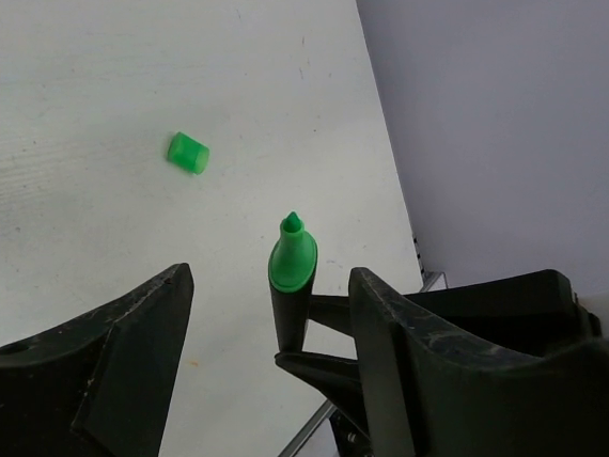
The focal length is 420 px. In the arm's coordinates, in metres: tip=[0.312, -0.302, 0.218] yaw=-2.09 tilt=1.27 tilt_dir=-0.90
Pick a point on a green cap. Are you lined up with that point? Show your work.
Green cap: at (188, 154)
Going straight down, the gripper lands at: (268, 275)
Gap right in the image ≈ 0.092 m (as if seen from straight overhead; perspective puts the point's pixel left of the landing spot)
Gap up in the image ≈ 0.119 m
Image right, in the arm's axes = (cos(yaw), sin(yaw)) = (cos(-2.09), sin(-2.09)) = (-0.496, -0.868)
Image up, in the arm's axes = (-sin(yaw), cos(yaw)) = (0.868, -0.496)
Move = gap right · image right + gap up · image up = 0.092 · (-0.496, -0.868) + 0.119 · (0.868, -0.496) = (0.058, -0.139) m
Target = tip + move = (0.312, -0.302) + (0.058, -0.139) = (0.370, -0.441) m
Length of the move = √(0.058² + (-0.139)²) = 0.151 m
Lined up (within 0.02 m)? 0.151 ≥ 0.02, so no
